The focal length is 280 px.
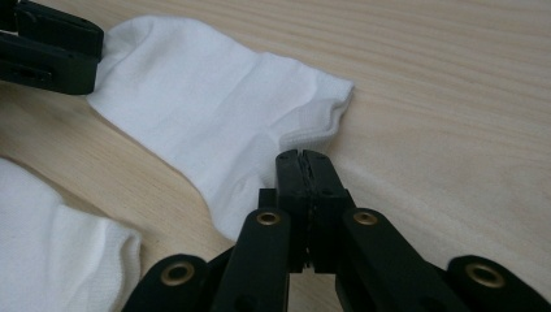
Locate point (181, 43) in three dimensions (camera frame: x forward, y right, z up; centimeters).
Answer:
(17.2, -5.7, 6.9)

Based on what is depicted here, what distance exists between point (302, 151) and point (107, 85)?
0.422ft

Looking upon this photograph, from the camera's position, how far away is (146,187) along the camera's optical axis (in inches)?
5.41

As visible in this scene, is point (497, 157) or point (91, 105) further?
point (91, 105)

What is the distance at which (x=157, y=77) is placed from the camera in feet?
0.545

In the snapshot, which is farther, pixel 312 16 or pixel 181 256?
pixel 312 16

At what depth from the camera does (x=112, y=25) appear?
202 millimetres

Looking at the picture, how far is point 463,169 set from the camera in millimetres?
117

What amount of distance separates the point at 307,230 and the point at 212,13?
16.9 cm

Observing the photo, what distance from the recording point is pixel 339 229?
0.076 metres

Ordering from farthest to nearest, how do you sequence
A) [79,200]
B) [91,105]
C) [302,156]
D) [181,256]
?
[91,105] → [79,200] → [302,156] → [181,256]

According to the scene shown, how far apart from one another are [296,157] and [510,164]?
91 millimetres

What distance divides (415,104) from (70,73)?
0.586ft

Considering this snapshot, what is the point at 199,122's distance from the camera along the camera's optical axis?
0.150m

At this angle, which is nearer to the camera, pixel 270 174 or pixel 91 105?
pixel 270 174

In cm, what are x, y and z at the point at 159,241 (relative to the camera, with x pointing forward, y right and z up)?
(12.4, -5.1, -3.8)

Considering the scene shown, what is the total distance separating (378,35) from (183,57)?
0.374ft

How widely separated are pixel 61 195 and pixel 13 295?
4.5 centimetres

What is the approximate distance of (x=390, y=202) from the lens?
11.6 centimetres

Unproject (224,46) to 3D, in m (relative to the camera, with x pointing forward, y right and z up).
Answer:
(0.169, -0.030, 0.066)

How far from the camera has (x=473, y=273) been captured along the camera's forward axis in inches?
2.22

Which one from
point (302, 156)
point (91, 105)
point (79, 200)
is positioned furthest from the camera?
point (91, 105)

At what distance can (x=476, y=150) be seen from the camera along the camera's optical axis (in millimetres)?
120
